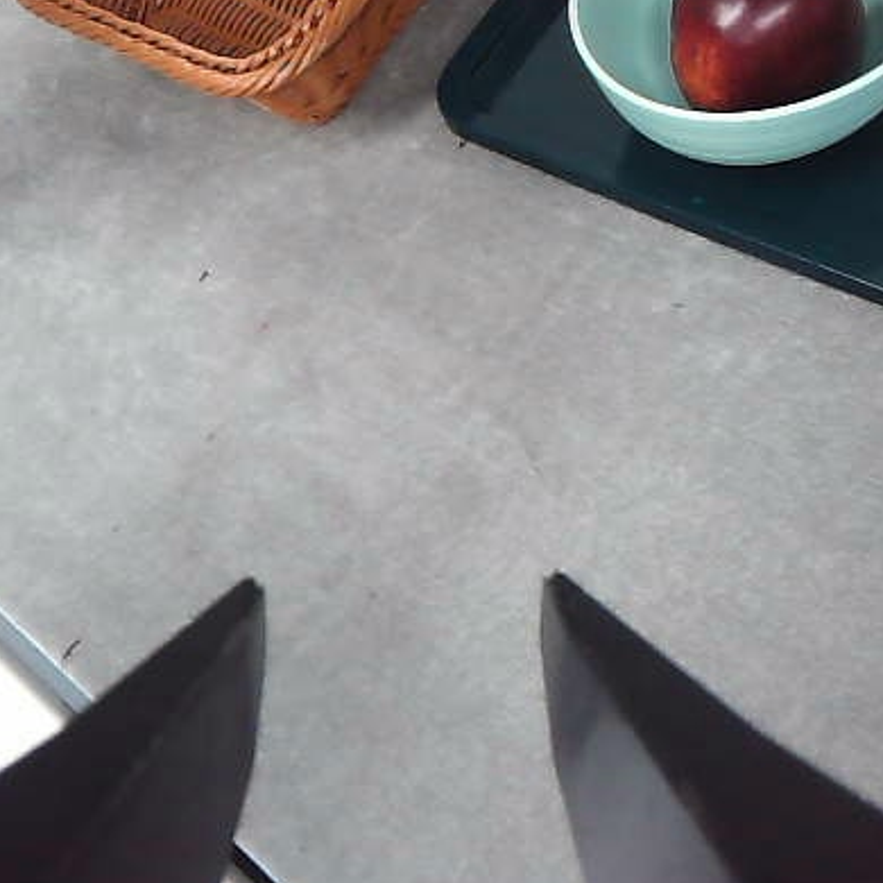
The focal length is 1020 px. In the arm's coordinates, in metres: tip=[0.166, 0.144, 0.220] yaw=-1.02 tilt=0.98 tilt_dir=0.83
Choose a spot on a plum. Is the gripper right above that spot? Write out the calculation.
Plum: pixel (766, 12)
Spot straight below the gripper: (671, 830)
Gap right in the picture ≈ 0.071 m
Gap up in the picture ≈ 0.228 m
Picture right, in the arm's axes = (cos(yaw), sin(yaw)) = (cos(-1.02), sin(-1.02)) = (0.523, -0.852)
Picture up, in the arm's axes = (-sin(yaw), cos(yaw)) = (0.852, 0.523)
Move = gap right × picture right + gap up × picture up = 0.071 × (0.523, -0.852) + 0.228 × (0.852, 0.523) = (0.231, 0.059) m
Target = tip + move = (0.166, 0.144) + (0.231, 0.059) = (0.397, 0.203) m
Length of the move = √(0.231² + 0.059²) = 0.238 m
Lined up (within 0.02 m)? 0.238 ≥ 0.02, so no
